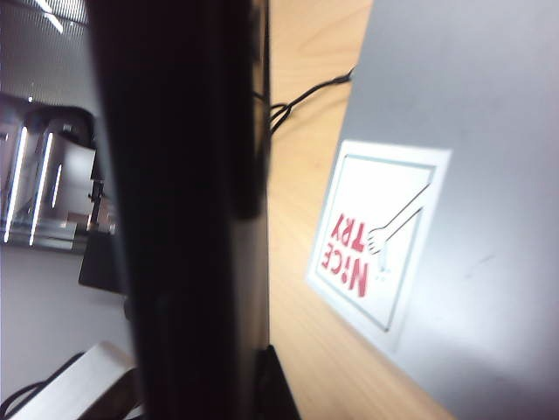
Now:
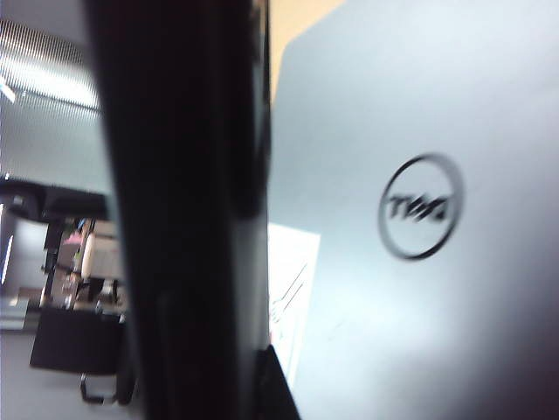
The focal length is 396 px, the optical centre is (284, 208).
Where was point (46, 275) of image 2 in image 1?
[93, 202]
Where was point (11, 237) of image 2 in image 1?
[60, 166]
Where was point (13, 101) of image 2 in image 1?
[61, 31]
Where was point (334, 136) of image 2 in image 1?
[487, 18]
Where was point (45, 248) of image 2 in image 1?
[92, 178]
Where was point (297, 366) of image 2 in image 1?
[406, 305]
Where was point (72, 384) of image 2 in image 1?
[115, 302]
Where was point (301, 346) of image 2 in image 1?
[414, 283]
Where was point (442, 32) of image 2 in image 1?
out of view
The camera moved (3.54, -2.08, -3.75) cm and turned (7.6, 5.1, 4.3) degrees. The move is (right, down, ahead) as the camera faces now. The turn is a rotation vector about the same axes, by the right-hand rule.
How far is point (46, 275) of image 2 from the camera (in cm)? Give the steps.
Same point in image 1: (93, 202)
Lens distortion: small
With the camera's turn undone = (93, 202) rotated by (-7.6, -5.1, -4.3) degrees = (47, 272)
Disparity in y = 272 - 275 = -3 px, too small to triangulate
Depth by eye: about 454.7 cm
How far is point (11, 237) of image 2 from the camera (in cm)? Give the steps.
Same point in image 1: (60, 166)
Lens distortion: small
With the camera's turn undone = (60, 166) rotated by (-7.6, -5.1, -4.3) degrees = (11, 237)
Disparity in x = 11 - 11 = 0 px, too small to triangulate
Depth by eye: about 454.5 cm
